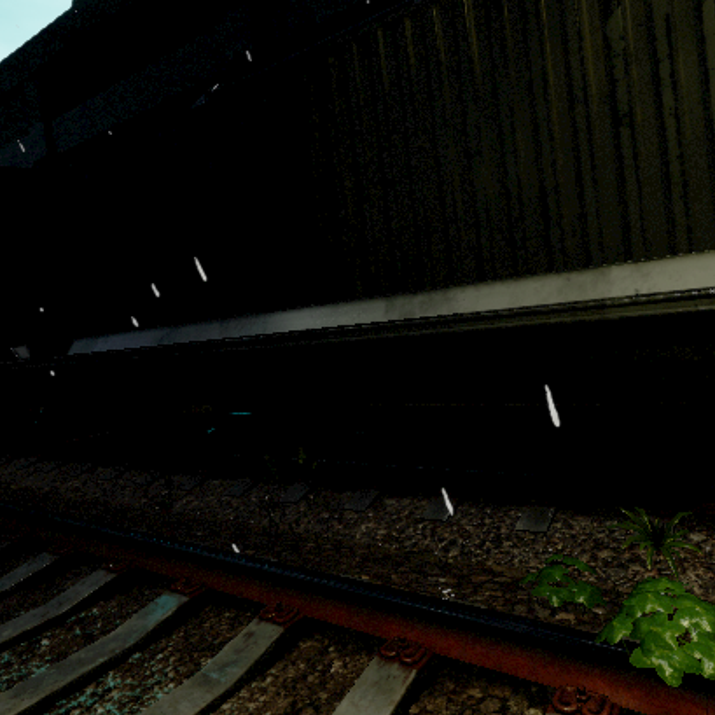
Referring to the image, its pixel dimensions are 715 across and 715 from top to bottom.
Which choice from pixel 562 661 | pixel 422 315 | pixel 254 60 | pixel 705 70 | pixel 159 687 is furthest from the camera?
pixel 254 60

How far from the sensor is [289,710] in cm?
249

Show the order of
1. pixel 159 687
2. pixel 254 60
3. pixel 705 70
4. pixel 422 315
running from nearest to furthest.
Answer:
pixel 159 687, pixel 705 70, pixel 422 315, pixel 254 60

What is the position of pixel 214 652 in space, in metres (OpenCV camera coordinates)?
(-0.72, 1.50, 3.02)

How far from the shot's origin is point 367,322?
16.3 feet

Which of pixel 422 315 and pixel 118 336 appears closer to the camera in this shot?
pixel 422 315

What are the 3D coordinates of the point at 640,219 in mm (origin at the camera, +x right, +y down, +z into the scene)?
(1970, -965, 3710)

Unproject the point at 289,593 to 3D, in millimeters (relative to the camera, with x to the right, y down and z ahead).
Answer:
(-354, 1262, 3135)

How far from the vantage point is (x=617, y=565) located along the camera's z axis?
3.39 m

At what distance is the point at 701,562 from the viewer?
324 cm

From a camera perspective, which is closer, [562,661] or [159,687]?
[562,661]

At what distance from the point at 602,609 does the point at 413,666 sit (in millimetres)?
1171

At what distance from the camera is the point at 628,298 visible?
144 inches

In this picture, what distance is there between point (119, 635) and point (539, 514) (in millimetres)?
2758

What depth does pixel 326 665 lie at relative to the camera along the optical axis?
2.74 m

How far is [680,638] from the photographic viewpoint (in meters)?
2.35

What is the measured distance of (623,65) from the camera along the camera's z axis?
364 centimetres

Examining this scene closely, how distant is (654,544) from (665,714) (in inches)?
62.9

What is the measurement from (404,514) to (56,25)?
1790 cm

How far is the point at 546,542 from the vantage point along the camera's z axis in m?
3.78

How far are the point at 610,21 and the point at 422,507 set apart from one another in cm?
388

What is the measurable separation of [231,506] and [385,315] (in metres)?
2.40

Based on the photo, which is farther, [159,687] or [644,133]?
[644,133]
